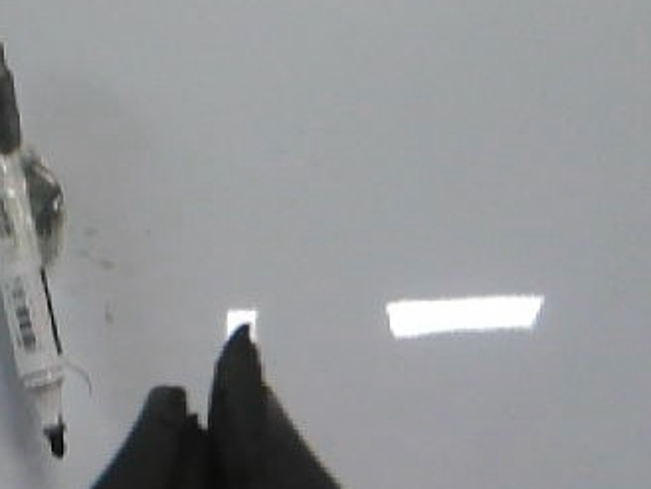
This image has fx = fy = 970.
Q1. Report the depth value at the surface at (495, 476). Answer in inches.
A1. 13.4 inches.

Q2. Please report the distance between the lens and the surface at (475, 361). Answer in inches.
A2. 13.6 inches.

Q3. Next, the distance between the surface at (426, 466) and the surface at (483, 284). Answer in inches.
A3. 2.6 inches.

